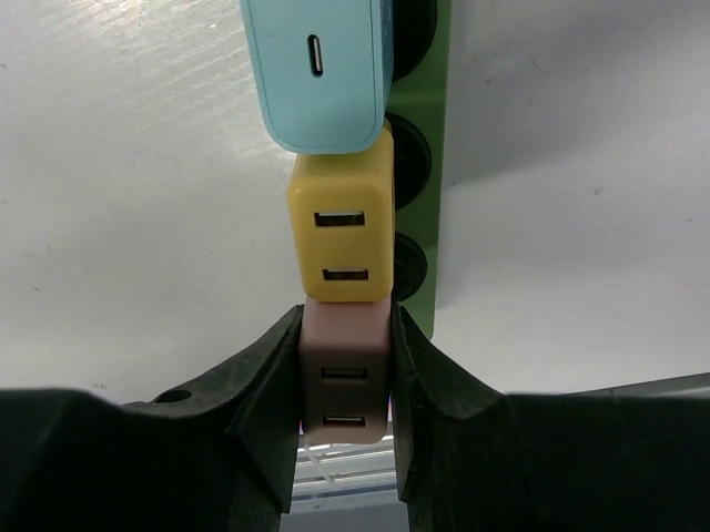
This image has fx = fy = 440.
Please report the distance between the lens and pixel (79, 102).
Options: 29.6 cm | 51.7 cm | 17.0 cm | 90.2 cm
17.0 cm
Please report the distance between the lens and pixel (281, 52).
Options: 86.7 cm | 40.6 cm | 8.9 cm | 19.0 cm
8.9 cm
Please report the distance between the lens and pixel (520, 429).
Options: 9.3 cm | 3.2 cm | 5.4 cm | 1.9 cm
3.2 cm
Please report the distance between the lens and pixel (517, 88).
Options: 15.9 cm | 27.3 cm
15.9 cm
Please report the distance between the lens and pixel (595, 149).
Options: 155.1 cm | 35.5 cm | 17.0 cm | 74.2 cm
17.0 cm
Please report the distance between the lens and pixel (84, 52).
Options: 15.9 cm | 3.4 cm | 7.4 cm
15.9 cm
